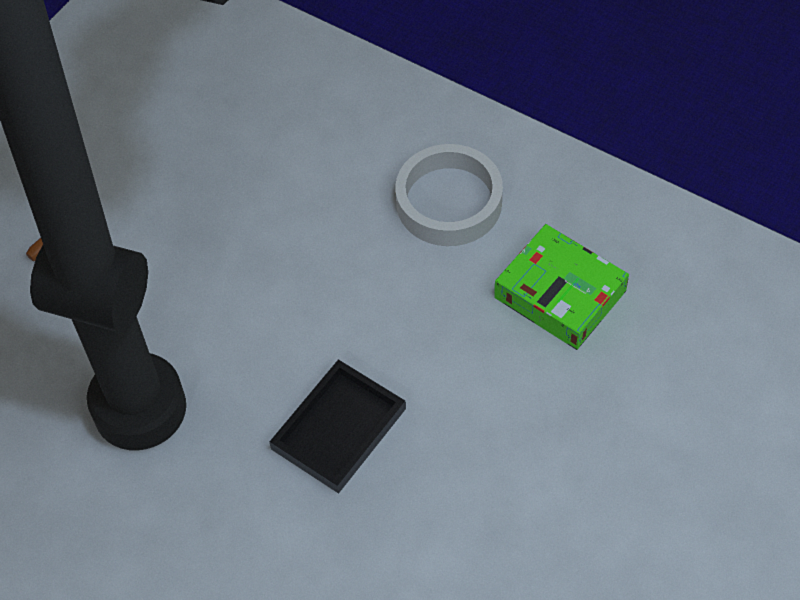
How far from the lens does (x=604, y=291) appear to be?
1.226 metres

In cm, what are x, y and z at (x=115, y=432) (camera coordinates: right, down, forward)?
(-22.5, 10.5, 116.9)

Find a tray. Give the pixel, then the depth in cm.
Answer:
(338, 425), 119.8 cm

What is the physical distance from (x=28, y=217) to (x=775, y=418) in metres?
0.669

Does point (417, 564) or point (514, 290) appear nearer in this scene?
point (417, 564)

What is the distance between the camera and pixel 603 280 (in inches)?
48.50

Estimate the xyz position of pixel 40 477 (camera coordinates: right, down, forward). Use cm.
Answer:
(-28.8, 14.2, 118.6)

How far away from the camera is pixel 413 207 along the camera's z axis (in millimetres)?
1284

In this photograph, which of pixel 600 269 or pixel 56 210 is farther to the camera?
pixel 600 269

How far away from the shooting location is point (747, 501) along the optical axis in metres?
1.153

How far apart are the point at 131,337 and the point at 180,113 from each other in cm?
35.1

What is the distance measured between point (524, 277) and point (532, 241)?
0.037 meters

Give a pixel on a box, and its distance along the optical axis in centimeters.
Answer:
[561,286], 123.0 centimeters

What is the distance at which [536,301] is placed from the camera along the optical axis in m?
1.223

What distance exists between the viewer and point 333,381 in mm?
1217

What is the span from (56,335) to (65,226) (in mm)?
313

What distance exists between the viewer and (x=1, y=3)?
2.640ft

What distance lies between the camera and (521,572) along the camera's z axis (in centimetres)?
112.9
